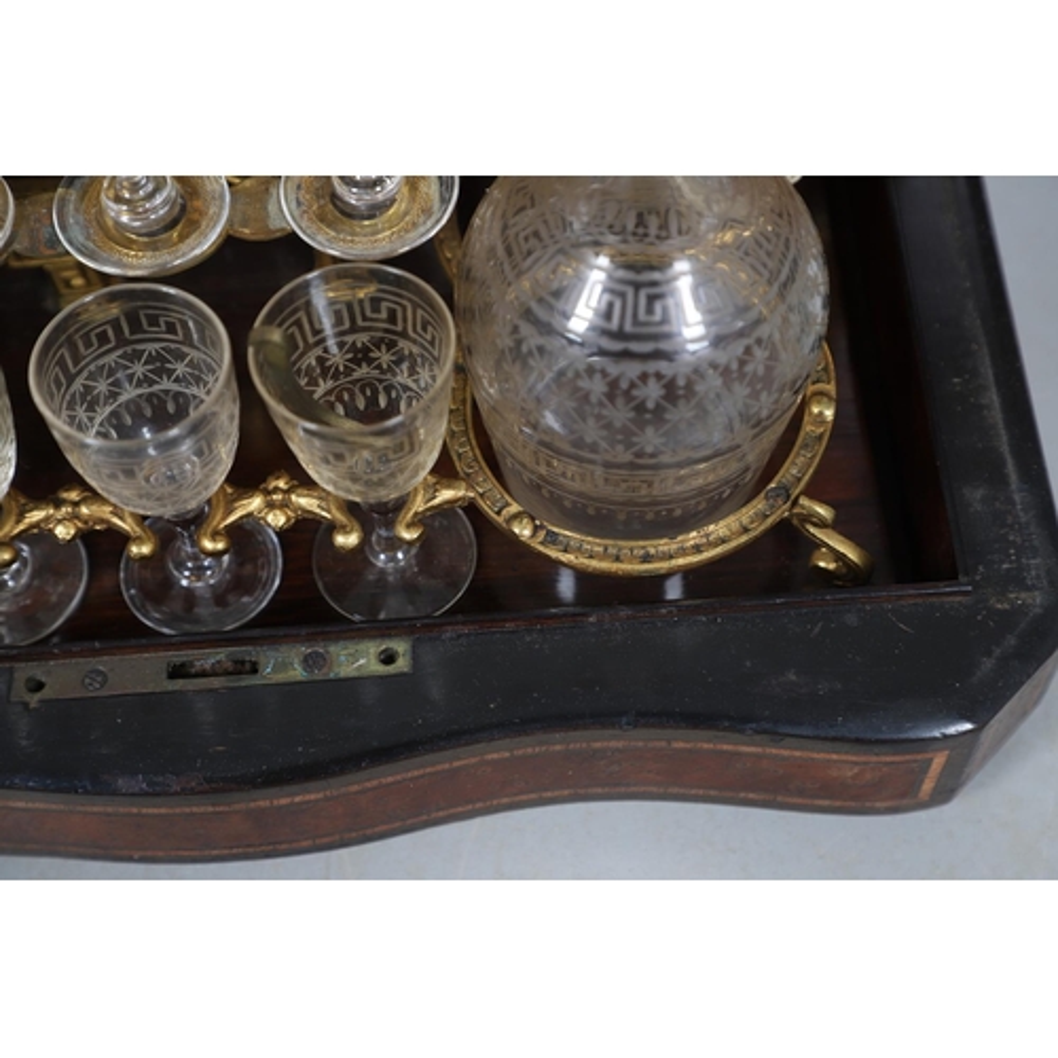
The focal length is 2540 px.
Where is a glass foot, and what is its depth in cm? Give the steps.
Position in the image: (140, 246)
Opposite edges: (56, 229), (225, 227)
Size in the image = sqrt((225 - 56)^2 + (229 - 227)^2) = 169 px
True size: about 4.0 cm
Distance from the camera = focal length * true size / size in the image = 2540 * 4.0 / 169 = 60.1 cm
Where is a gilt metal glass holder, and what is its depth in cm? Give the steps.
Position in the image: (686, 544)
Opposite edges: (475, 498), (834, 515)
Size in the image = sqrt((834 - 475)^2 + (515 - 498)^2) = 359 px
True size: about 8.3 cm
Distance from the camera = focal length * true size / size in the image = 2540 * 8.3 / 359 = 58.7 cm
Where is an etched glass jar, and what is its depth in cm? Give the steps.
Position in the image: (637, 341)
Opposite edges: (532, 511), (743, 180)
Size in the image = sqrt((743 - 532)^2 + (511 - 180)^2) = 393 px
True size: about 8.4 cm
Distance from the camera = focal length * true size / size in the image = 2540 * 8.4 / 393 = 54.3 cm
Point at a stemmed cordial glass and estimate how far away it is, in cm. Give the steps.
Position in the image: (369, 426)
Opposite edges: (335, 265), (407, 616)
Size in the image = sqrt((407 - 335)^2 + (616 - 265)^2) = 358 px
True size: about 8.0 cm
Distance from the camera = focal length * true size / size in the image = 2540 * 8.0 / 358 = 56.8 cm
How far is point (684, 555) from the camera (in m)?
0.58
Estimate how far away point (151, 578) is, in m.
0.59
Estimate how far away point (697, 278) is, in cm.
53.0
